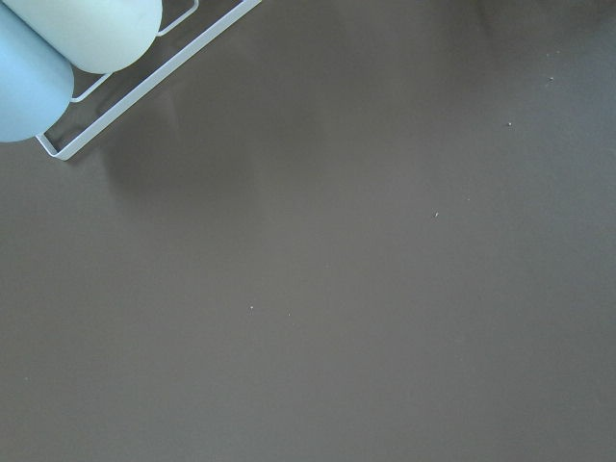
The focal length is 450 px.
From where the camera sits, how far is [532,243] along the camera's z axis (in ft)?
1.126

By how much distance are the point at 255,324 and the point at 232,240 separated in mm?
70

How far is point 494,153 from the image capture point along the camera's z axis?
0.349 m

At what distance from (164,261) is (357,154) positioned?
0.585 ft

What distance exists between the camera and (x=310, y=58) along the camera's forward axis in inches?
14.36

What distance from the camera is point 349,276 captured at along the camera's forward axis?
352 mm

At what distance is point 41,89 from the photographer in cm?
27.3

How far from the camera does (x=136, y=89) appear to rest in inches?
14.24

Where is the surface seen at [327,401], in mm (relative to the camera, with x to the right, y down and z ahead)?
(15, 130, 347)

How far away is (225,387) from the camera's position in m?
0.353

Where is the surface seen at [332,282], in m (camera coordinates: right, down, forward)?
(0.019, 0.038, 0.352)

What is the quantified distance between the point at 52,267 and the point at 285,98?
237mm

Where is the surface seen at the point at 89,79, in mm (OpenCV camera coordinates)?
(-183, -129, 372)

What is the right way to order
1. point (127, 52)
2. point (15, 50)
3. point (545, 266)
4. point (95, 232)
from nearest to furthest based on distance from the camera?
1. point (15, 50)
2. point (127, 52)
3. point (545, 266)
4. point (95, 232)

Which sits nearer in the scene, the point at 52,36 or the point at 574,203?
the point at 52,36

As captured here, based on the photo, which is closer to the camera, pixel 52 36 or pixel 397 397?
pixel 52 36

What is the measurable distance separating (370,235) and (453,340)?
0.102 m

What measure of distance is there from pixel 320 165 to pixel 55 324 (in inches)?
9.96

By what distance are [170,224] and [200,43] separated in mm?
150

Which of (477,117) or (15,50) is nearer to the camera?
(15,50)

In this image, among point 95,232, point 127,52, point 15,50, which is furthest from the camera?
point 95,232

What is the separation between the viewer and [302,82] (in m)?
0.364

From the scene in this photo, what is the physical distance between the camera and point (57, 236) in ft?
1.218
